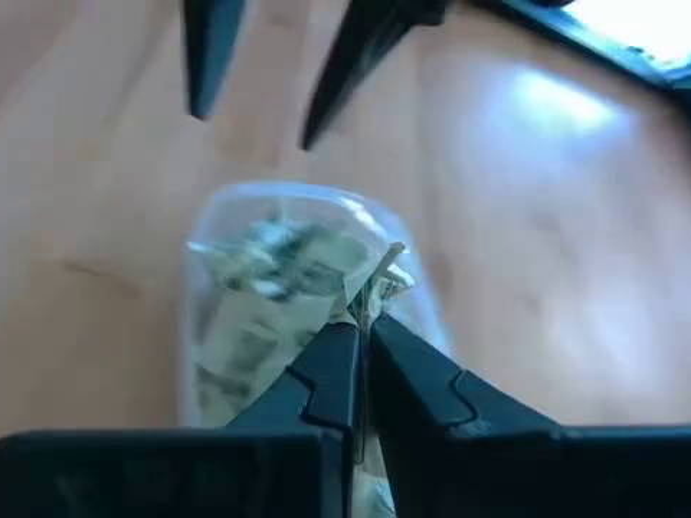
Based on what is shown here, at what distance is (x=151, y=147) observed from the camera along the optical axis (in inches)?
9.28

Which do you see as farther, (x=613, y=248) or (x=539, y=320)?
(x=613, y=248)

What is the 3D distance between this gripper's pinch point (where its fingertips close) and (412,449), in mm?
37

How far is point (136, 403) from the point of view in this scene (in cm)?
17.2

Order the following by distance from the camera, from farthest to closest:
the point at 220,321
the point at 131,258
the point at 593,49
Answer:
the point at 593,49
the point at 131,258
the point at 220,321

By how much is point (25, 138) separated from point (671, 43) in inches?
29.23

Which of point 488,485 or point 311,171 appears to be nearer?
point 488,485

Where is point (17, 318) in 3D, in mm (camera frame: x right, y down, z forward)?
(-122, 22, 169)

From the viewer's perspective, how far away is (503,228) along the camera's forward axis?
328 millimetres

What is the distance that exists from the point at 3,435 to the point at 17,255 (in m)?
0.069

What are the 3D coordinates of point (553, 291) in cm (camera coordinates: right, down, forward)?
(13.7, 2.1, 31.4)

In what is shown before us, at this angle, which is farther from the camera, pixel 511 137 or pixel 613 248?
pixel 511 137

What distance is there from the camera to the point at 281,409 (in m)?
0.063

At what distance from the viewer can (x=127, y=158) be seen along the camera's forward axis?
226mm

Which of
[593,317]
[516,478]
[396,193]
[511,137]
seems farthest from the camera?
[511,137]

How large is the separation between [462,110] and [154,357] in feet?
1.027

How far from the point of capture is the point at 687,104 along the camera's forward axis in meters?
0.601

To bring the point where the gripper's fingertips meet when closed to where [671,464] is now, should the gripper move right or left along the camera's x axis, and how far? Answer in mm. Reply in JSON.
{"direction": "right", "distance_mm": 19}

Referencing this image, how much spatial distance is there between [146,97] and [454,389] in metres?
0.245

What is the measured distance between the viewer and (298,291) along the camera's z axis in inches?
6.74

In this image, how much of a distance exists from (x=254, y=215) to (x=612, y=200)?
1.162 feet

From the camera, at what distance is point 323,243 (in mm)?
189

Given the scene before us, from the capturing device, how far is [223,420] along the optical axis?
154mm

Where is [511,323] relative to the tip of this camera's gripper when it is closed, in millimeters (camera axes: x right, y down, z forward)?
(92, 20, 172)

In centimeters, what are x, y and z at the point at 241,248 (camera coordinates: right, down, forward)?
(-3.9, -0.4, 17.2)

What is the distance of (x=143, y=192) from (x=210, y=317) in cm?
9.2

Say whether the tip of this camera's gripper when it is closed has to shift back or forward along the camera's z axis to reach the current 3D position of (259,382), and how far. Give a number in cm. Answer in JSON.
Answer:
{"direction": "forward", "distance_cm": 4.8}
